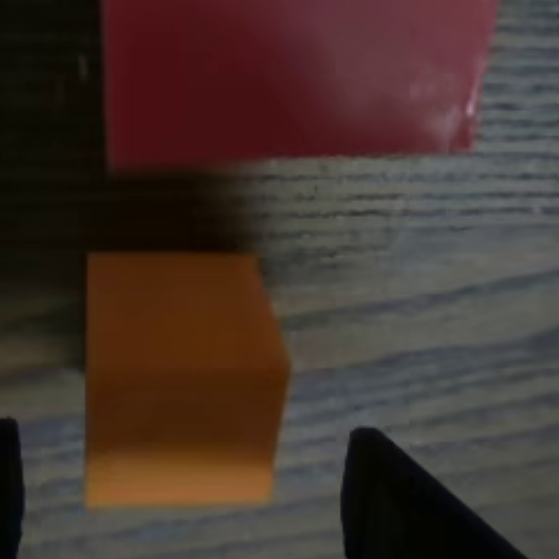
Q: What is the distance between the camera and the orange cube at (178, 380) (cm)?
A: 9 cm
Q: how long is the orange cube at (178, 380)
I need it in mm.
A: 35 mm
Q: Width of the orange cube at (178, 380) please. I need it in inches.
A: 1 in
